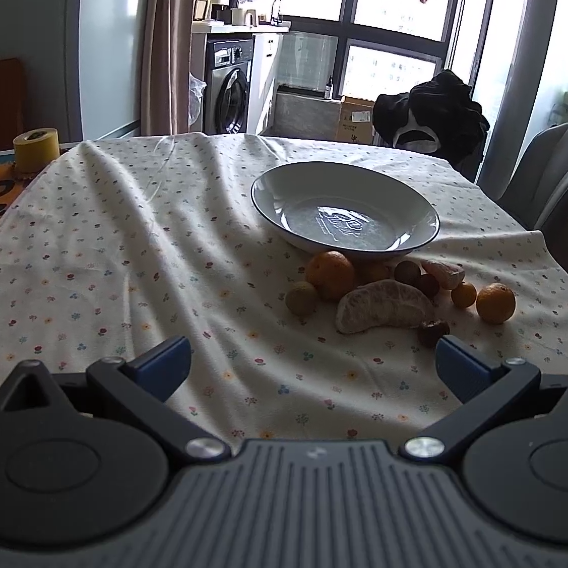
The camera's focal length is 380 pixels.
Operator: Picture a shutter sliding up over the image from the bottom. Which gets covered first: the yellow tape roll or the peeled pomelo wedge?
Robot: the peeled pomelo wedge
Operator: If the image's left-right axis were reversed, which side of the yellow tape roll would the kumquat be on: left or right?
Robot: left
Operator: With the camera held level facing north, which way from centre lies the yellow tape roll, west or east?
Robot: west
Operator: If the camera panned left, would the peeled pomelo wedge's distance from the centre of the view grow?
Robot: yes
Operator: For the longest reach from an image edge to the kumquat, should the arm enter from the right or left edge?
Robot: left
